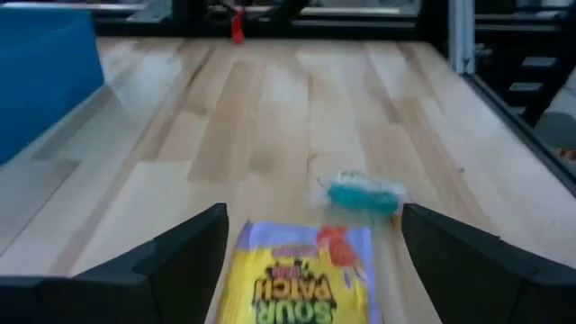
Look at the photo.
* **the teal candy at (x=351, y=197) L-R distance from jaws:** 1.1 in right
* **the blue bin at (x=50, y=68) L-R distance from jaws:** 8.5 in left
* **fingertips to the blue bin along approach axis:** 6.5 in
